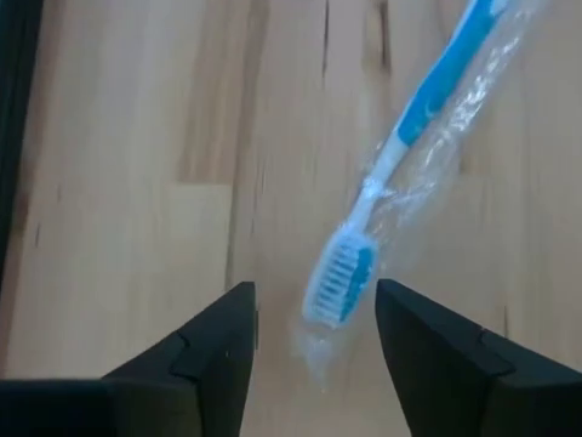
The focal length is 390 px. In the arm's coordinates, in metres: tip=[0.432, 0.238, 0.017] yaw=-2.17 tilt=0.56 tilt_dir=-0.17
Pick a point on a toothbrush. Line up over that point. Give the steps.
Toothbrush: pixel (342, 273)
Going straight down, the gripper lands at: (327, 290)
Offset right in the image ≈ 0.005 m
Offset up in the image ≈ 0.005 m
Image right, in the arm's axes = (cos(yaw), sin(yaw)) = (cos(-2.17), sin(-2.17)) = (-0.564, -0.826)
Image up, in the arm's axes = (-sin(yaw), cos(yaw)) = (0.826, -0.564)
Move = offset right × image right + offset up × image up = 0.005 × (-0.564, -0.826) + 0.005 × (0.826, -0.564) = (0.001, -0.007) m
Target = tip + move = (0.432, 0.238) + (0.001, -0.007) = (0.433, 0.231) m
Length of the move = √(0.001² + (-0.007)²) = 0.007 m
Lined up already (within 0.02 m)? 0.007 < 0.02, so yes
